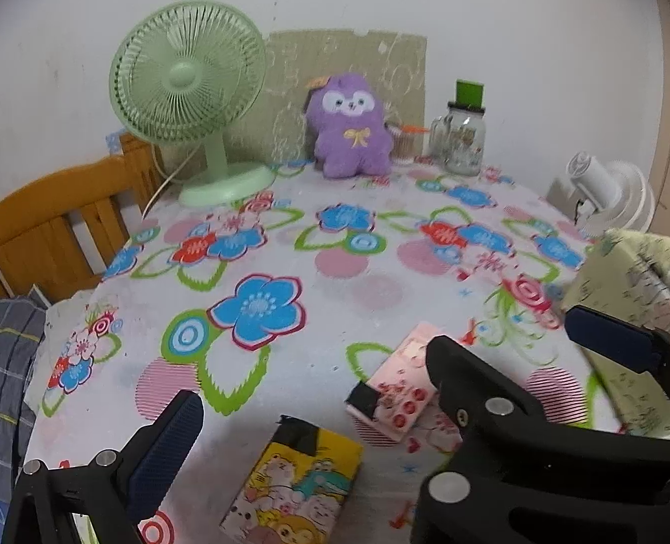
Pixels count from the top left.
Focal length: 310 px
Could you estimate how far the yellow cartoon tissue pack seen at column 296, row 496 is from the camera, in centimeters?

approx. 11.6 cm

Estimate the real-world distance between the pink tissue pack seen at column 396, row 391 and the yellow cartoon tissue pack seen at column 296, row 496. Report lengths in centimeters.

approx. 9.0 cm

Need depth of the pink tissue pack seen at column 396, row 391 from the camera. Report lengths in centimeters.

approx. 17.9 cm

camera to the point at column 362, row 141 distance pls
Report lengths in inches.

approx. 19.0 in

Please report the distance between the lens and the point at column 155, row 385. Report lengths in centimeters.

approx. 19.1 cm

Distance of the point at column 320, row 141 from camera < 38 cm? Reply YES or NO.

NO

